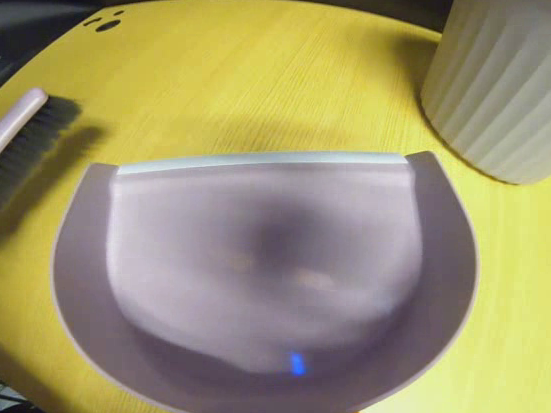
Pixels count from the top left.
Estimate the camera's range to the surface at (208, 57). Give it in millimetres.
The depth is 399 mm.
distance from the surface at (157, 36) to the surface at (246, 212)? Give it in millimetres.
Around 468 mm.
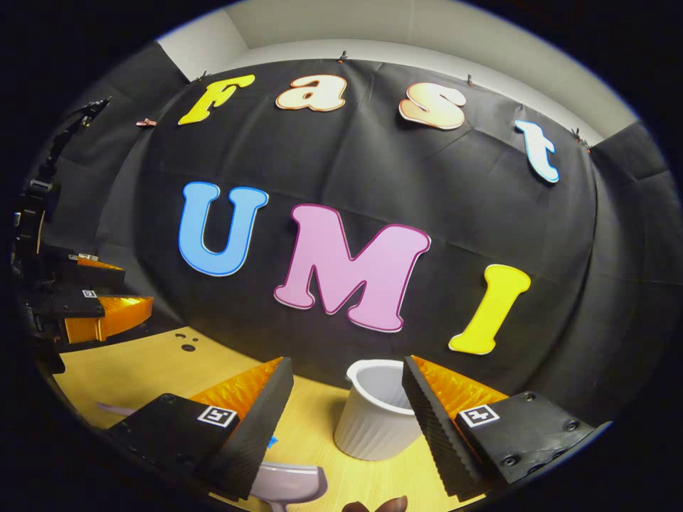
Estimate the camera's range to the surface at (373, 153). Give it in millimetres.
The depth is 544 mm.
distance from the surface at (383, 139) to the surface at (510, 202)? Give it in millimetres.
Around 406 mm.
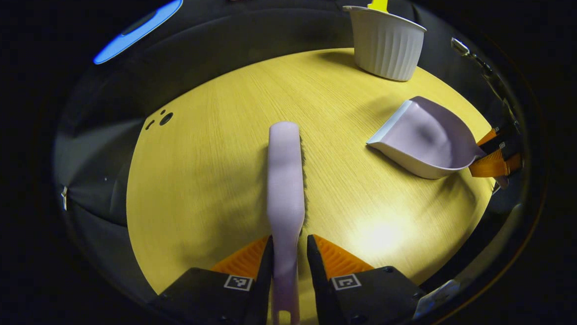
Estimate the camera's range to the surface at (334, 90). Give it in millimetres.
The depth is 281 mm.
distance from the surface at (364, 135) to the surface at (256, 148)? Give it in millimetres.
Around 163 mm.
